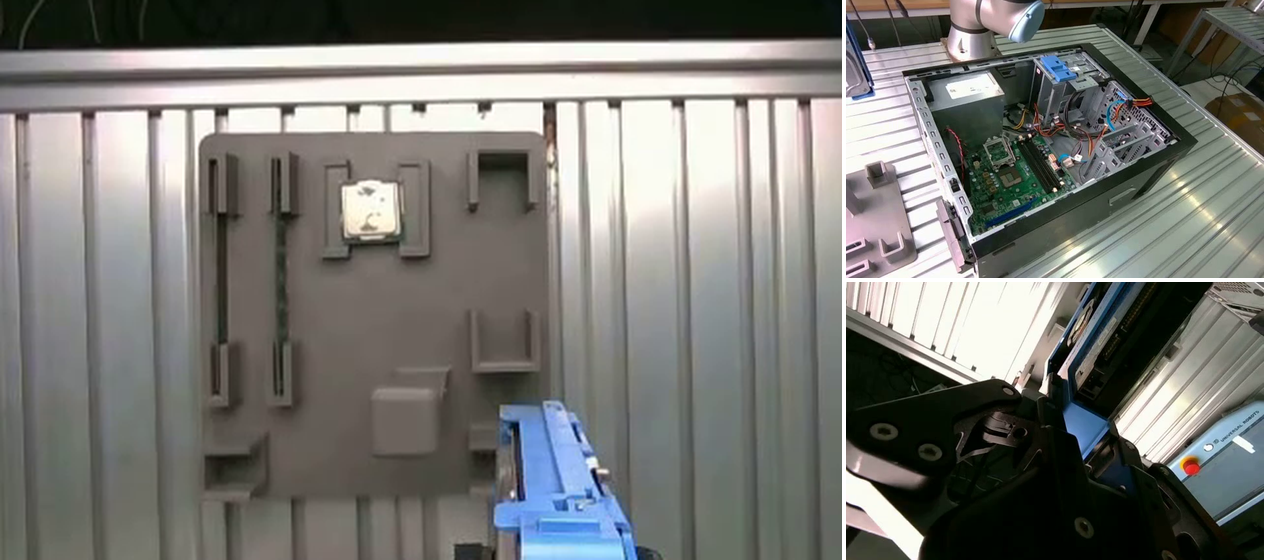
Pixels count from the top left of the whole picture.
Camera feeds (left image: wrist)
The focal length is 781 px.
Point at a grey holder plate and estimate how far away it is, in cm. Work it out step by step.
Position in the image: (356, 332)
Opposite edges: (373, 131), (376, 495)
Size in pixels = sqrt((376 - 373)^2 + (495 - 131)^2) = 364 px
Real size ≈ 21.6 cm
Depth = focal length * real size / size in pixels = 781 * 21.6 / 364 = 46.3 cm
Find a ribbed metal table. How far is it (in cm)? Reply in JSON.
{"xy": [827, 383], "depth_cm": 48.0}
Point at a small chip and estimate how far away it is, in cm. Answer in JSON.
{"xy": [371, 208], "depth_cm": 45.0}
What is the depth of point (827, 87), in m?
0.481
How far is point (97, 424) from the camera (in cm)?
46.4
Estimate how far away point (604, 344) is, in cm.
47.5
